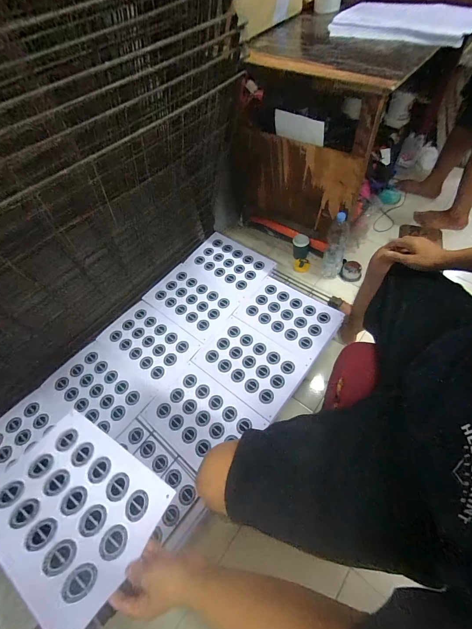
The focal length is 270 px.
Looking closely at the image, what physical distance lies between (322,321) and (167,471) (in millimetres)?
637

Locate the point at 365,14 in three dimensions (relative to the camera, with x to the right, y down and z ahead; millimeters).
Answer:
(364, -833, 744)

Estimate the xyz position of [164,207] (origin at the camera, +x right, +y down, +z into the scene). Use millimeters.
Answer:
(-249, -378, 992)

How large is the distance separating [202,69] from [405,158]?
60.26 inches

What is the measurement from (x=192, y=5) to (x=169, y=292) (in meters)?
0.757

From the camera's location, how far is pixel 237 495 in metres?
0.412

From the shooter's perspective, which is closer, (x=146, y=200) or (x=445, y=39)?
(x=445, y=39)

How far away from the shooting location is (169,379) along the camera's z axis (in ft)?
2.847

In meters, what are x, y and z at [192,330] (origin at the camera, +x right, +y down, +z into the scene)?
(-0.145, 0.062, 0.954)

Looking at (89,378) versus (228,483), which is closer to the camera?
(228,483)

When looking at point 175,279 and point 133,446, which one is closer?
point 133,446

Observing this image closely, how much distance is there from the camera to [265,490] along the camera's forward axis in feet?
1.357

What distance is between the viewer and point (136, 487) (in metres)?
0.484

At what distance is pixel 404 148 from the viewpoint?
4.944ft

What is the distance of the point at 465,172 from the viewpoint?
1301 mm

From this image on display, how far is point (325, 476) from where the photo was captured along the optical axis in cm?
41.3

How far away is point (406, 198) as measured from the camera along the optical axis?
55.54 inches

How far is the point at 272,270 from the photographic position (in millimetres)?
1053

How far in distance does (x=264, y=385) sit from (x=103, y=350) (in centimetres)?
56.6

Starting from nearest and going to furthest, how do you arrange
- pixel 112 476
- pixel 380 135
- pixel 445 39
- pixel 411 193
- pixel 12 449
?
pixel 112 476 < pixel 445 39 < pixel 12 449 < pixel 380 135 < pixel 411 193

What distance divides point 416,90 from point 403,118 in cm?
11.6

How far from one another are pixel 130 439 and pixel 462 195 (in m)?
1.818

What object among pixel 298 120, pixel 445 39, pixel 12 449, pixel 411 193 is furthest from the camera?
pixel 411 193
